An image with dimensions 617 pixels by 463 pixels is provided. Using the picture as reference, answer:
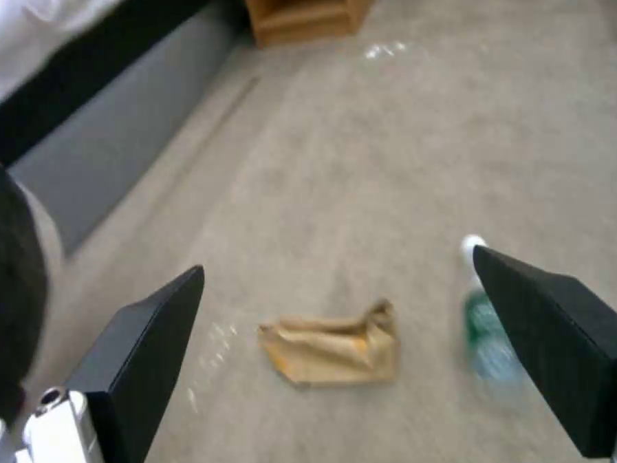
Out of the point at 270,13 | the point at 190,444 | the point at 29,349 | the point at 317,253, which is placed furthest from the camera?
the point at 270,13

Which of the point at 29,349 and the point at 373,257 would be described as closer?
the point at 29,349

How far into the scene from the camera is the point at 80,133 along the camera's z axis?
2.597 ft

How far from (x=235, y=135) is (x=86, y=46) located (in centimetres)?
37.8

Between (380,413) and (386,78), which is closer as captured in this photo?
(380,413)

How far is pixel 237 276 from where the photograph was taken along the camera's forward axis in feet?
2.008

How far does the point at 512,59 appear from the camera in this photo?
81.1cm

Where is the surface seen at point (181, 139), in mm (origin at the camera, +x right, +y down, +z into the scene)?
(-382, -208, 1019)

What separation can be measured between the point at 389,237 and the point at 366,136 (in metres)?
0.265

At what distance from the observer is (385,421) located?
399 mm

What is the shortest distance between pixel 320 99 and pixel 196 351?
61.7cm

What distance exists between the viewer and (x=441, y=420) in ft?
1.261

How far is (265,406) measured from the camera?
45.0 cm

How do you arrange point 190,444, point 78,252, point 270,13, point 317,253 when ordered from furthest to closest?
point 270,13 > point 78,252 > point 317,253 > point 190,444

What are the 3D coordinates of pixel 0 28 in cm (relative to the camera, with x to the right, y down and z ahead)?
(-56.1, -27.8, 62.0)

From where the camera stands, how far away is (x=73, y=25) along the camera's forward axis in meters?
0.747

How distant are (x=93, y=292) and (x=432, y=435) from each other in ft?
2.170

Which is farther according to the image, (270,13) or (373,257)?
(270,13)

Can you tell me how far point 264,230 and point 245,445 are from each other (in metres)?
0.314

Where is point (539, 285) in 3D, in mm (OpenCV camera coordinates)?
(64, 11, 93)

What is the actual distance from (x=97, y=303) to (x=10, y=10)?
1.437 ft

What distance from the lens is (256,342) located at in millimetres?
514

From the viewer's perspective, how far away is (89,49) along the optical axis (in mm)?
811
